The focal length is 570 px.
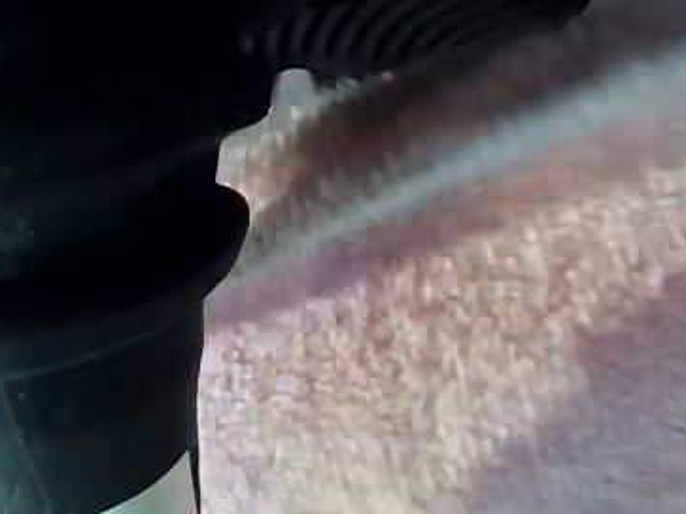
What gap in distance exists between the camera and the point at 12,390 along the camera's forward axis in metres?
0.06

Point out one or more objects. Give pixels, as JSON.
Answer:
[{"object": "cloth", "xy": [552, 346]}]

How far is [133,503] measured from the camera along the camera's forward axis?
0.06 meters

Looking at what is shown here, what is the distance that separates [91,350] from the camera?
0.183 feet

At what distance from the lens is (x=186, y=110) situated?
6.0cm

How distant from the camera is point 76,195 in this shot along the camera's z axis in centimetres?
5.5
